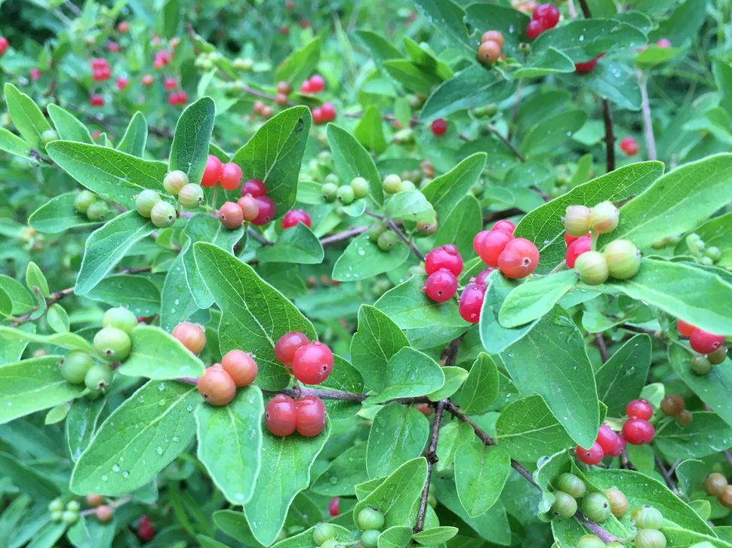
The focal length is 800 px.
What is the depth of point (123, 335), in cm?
15.0
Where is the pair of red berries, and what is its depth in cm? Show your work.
Position in the image: (507, 251)
Endpoints: (478, 233), (535, 268)
Size in the image = sqrt((535 - 478)**2 + (268 - 233)**2) = 67 px
Real size ~ 1.4 cm
Depth = focal length * real size / size in the image = 800 * 1.4 / 67 = 16.7 cm
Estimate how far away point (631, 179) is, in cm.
16.3
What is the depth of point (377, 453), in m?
0.187
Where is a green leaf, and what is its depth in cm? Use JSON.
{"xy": [0, 396], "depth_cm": 14.3}
